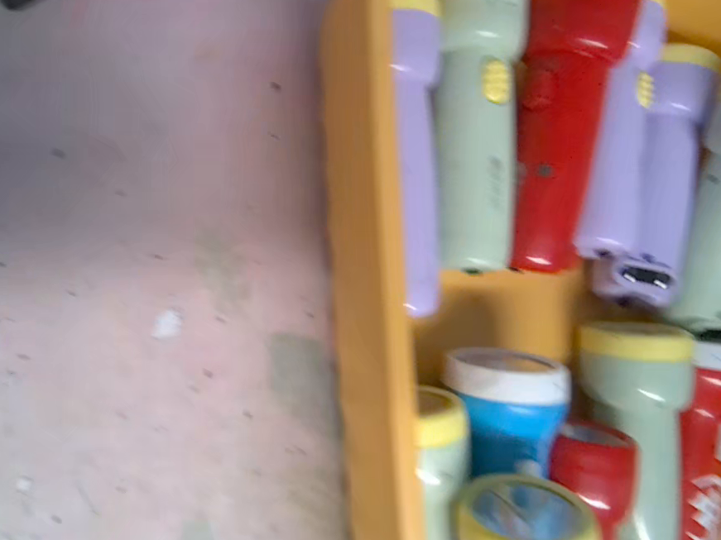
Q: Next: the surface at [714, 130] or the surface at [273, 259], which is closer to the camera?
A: The surface at [273, 259].
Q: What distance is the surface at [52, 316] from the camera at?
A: 18.9 centimeters.
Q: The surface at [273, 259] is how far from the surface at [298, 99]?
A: 6.8 centimeters.
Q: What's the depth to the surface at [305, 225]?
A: 24.4 centimeters.
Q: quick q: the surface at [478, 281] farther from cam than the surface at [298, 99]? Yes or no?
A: Yes.
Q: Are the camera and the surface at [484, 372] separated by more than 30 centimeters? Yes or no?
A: No.
